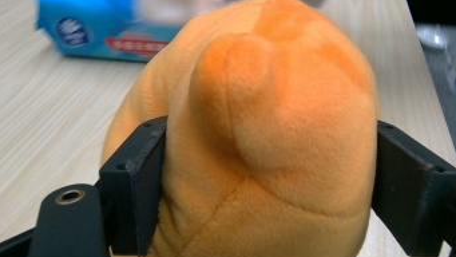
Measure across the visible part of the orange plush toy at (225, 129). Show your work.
True size ≈ 8.2 cm
Edge pixels: (110, 129), (376, 129)
Size in the image = 376 - 110 = 266 px
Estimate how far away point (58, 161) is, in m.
0.20
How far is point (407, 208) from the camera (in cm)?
7.1
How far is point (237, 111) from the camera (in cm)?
6.0
